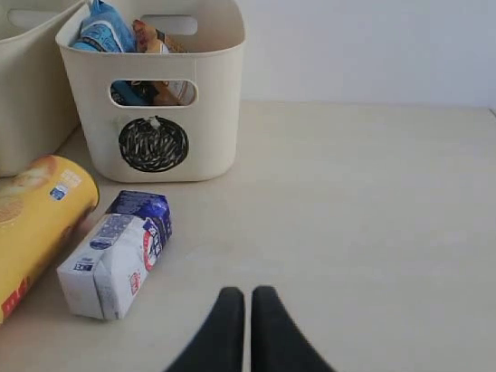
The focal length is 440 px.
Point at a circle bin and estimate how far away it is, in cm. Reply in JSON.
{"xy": [203, 127], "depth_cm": 44.1}
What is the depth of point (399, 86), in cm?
65.4
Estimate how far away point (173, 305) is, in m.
0.345
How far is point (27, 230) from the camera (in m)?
0.329
